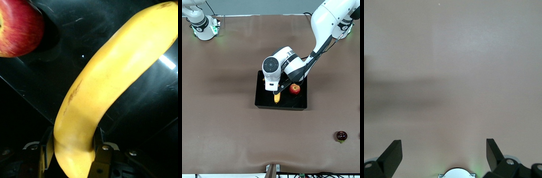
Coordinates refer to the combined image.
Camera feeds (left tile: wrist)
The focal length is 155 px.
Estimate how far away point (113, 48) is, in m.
0.116
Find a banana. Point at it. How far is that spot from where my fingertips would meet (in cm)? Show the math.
Where the fingertips would meet: at (73, 142), depth ≈ 16.4 cm
Banana: at (114, 82), depth ≈ 11.4 cm
Ahead = object depth - fingertip depth = 11.4 - 16.4 = -5.0 cm
Right of the fingertips ≈ 3.3 cm
Down from the fingertips ≈ -6.3 cm
Total distance = sqrt(ahead^2 + right^2 + down^2) = sqrt((-5.0)^2 + 3.3^2 + (-6.3)^2) = 8.7 cm
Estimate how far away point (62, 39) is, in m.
0.201
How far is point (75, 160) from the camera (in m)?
0.138
